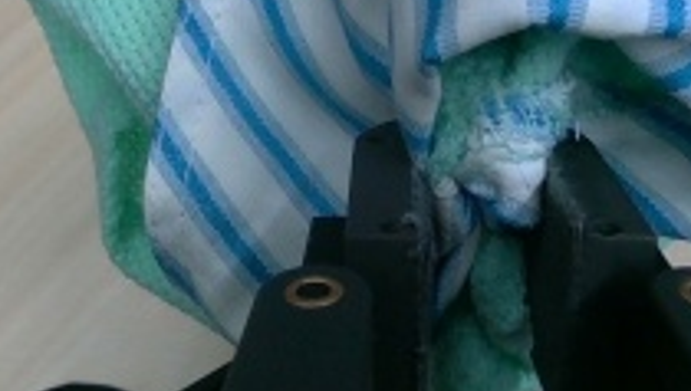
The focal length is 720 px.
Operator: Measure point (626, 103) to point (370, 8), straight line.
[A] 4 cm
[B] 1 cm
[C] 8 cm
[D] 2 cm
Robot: [A]
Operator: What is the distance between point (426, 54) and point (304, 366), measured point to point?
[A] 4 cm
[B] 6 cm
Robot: [A]
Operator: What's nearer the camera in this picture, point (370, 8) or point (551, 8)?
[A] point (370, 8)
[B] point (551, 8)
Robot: [B]
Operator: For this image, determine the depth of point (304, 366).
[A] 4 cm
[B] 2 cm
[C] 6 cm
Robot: [C]
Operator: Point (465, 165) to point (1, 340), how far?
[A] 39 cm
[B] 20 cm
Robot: [B]
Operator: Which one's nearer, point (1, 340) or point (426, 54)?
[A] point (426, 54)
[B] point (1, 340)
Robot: [A]
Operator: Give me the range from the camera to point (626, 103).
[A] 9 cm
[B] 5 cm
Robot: [A]
